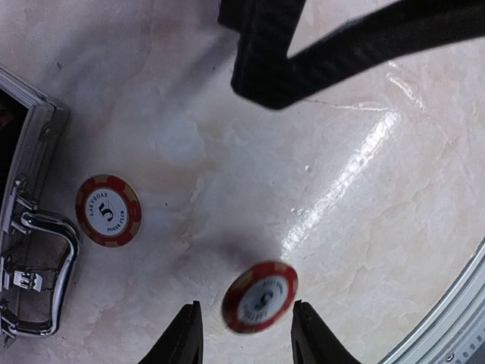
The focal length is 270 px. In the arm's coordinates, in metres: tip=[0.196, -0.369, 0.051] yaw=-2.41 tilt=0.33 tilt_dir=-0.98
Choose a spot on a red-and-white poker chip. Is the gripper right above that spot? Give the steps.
Red-and-white poker chip: at (108, 208)
Spot straight below the gripper: (241, 265)
Offset right in the picture ~ -0.071 m
Offset up in the picture ~ 0.034 m
Picture right, in the arm's axes = (cos(yaw), sin(yaw)) = (cos(-2.41), sin(-2.41)) = (-0.744, -0.668)
Picture up, in the arm's axes = (-sin(yaw), cos(yaw)) = (0.668, -0.744)
Move = offset right * picture right + offset up * picture up = -0.071 * (-0.744, -0.668) + 0.034 * (0.668, -0.744) = (0.076, 0.022) m
Target = tip + move = (0.196, -0.369) + (0.076, 0.022) = (0.272, -0.347) m
Length of the move = sqrt(0.076**2 + 0.022**2) = 0.079 m
Lined up (within 0.02 m)? 0.079 >= 0.02, so no
